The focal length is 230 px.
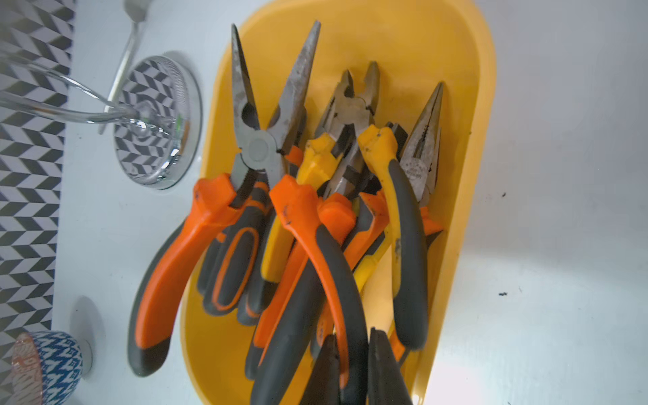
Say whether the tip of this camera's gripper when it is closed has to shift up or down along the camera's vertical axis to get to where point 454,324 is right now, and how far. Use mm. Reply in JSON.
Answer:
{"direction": "down", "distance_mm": 24}

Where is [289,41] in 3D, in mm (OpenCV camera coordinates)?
(-31, -108, 156)

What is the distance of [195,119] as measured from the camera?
10.40 inches

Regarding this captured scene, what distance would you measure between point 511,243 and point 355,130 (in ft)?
0.39

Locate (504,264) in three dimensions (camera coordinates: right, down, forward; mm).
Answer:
(110, 33, 146)

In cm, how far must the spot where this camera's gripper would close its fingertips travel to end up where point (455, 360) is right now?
10.8

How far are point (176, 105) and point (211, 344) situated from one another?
246 millimetres

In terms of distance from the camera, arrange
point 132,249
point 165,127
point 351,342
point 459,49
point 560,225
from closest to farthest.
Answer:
point 351,342, point 459,49, point 560,225, point 165,127, point 132,249

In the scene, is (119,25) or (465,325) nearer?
(465,325)

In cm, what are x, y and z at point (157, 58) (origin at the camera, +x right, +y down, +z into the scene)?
(-21.1, -16.7, 27.0)

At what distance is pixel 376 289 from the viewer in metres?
0.17

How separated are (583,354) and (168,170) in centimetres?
39.4

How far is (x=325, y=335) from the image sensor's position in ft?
0.35

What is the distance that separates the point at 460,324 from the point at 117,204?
459 millimetres

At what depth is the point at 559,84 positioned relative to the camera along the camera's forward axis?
0.14 metres

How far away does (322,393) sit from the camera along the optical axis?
6.1 cm

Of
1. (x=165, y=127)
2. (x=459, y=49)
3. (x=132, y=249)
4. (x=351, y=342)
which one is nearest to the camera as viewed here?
(x=351, y=342)

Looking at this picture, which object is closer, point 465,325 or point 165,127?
point 465,325

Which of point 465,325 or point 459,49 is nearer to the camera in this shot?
point 459,49

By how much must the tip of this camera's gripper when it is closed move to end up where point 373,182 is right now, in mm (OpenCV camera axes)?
(20, -66, 46)

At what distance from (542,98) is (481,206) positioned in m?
0.07

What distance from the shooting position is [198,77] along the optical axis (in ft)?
0.89

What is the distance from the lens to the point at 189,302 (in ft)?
0.51

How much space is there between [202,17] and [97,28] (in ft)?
0.85

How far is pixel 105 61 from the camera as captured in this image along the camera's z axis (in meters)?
0.36

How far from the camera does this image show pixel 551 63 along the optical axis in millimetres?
141

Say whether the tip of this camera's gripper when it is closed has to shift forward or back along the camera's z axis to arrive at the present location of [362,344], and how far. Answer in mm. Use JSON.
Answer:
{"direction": "back", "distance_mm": 19}
